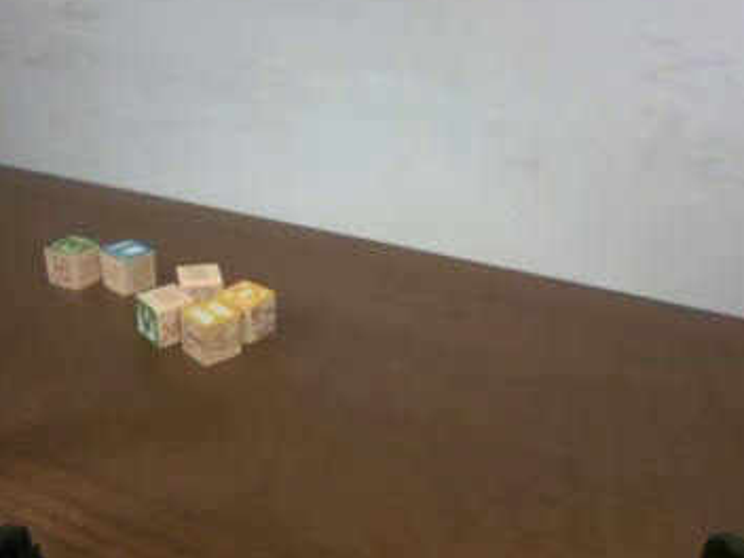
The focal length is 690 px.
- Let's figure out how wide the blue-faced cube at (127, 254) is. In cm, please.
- The blue-faced cube at (127, 254): about 3.9 cm.
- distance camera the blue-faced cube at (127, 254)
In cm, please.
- About 51.5 cm from the camera.
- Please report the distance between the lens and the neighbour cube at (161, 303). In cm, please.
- It's 45.5 cm away.
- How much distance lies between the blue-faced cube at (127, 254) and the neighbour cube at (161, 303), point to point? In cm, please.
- About 8.3 cm apart.
